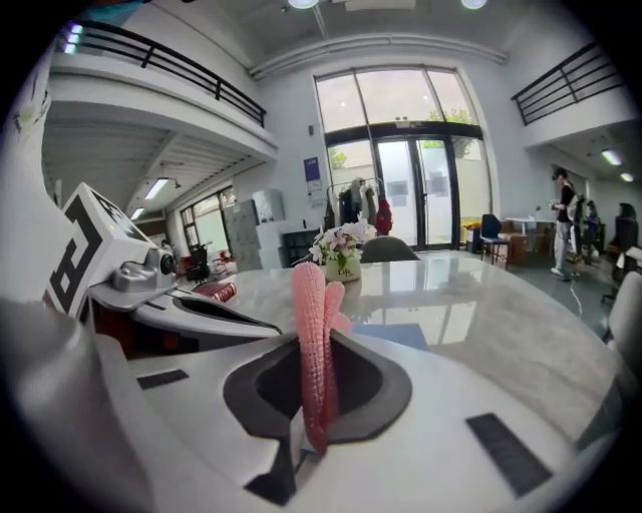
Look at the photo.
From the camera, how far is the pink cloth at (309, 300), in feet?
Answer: 0.3 ft
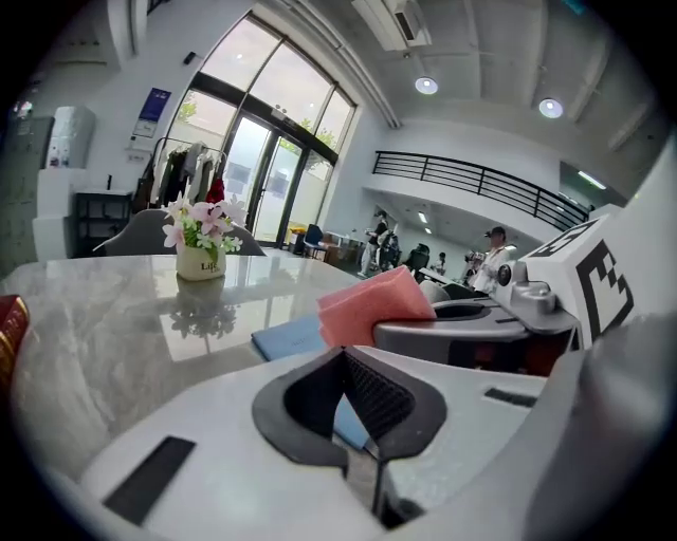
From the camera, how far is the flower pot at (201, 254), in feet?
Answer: 0.9 ft
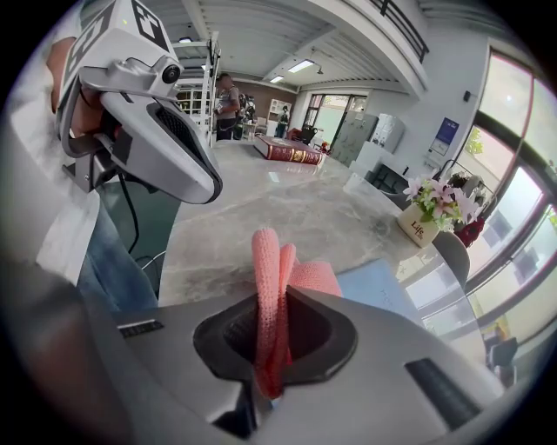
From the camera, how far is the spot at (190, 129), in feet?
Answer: 0.3 ft
